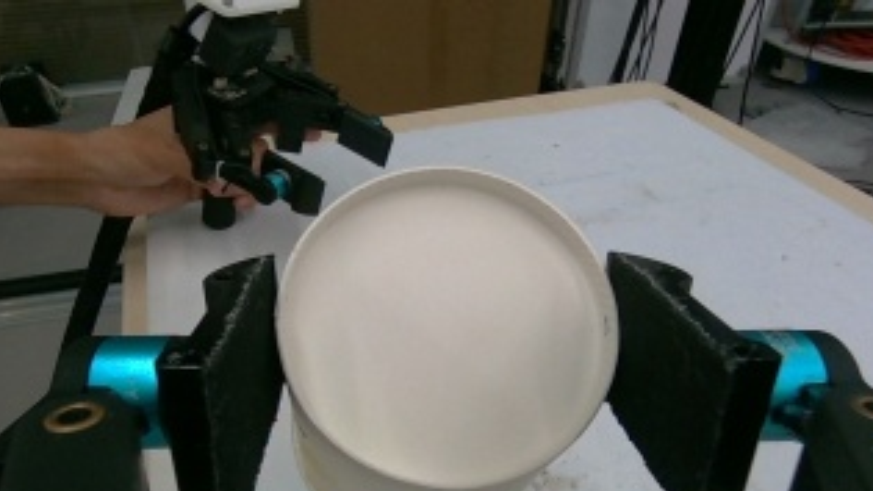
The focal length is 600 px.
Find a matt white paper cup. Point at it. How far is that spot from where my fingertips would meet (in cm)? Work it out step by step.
Where the fingertips would meet: at (440, 378), depth ~ 11.2 cm
Matt white paper cup: at (447, 314), depth ~ 10.1 cm
Forward = object depth - fingertip depth = 10.1 - 11.2 = -1.1 cm
Right of the fingertips ~ 0.0 cm
Down from the fingertips ~ -1.1 cm
Straight-line distance = sqrt(forward**2 + right**2 + down**2) = sqrt((-1.1)**2 + 0.0**2 + (-1.1)**2) = 1.6 cm
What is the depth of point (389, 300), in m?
0.101
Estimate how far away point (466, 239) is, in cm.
10.4
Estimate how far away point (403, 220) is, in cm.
10.4
